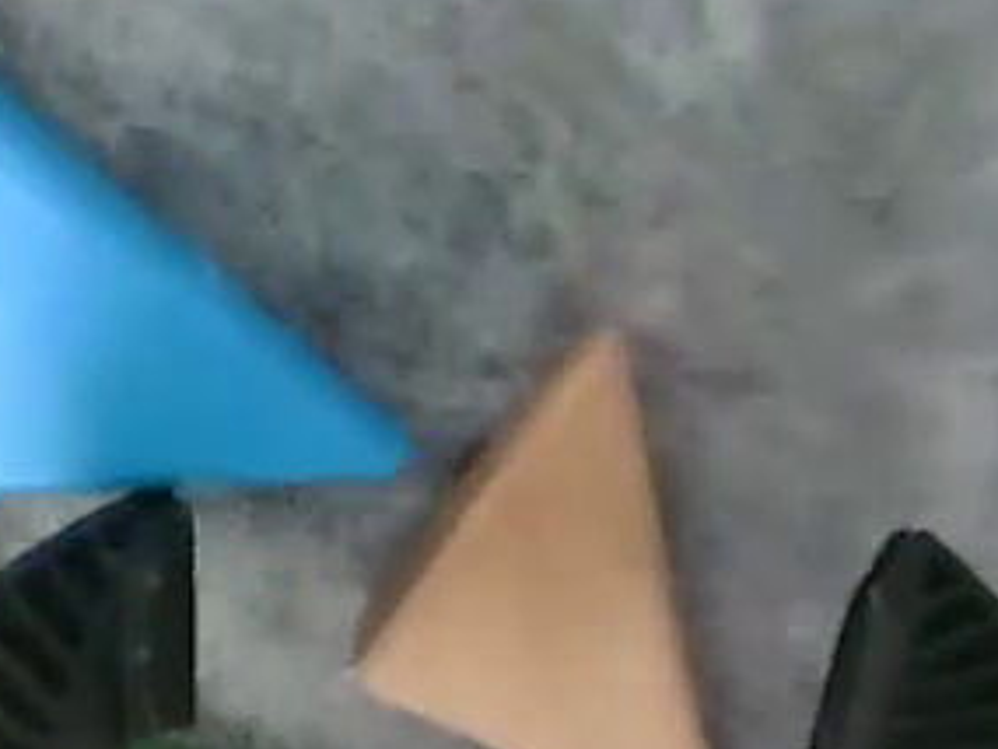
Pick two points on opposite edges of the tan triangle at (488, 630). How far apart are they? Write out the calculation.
Real span ≈ 2.5 cm
Edge pixels: (359, 656), (678, 592)
Apparent span = √((678 − 359)² + (656 − 592)²) = 325 px
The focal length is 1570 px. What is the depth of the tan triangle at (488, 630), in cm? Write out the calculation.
Distance from the camera = focal length × real span ÷ apparent span = 1570 × 2.5 ÷ 325 = 12.1 cm
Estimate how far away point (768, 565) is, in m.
0.127
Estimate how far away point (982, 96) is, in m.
0.116
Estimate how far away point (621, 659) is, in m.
0.122
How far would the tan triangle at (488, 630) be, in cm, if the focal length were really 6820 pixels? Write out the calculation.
Distance from the camera = focal length × real span ÷ apparent span = 6820 × 2.5 ÷ 325 = 52.5 cm
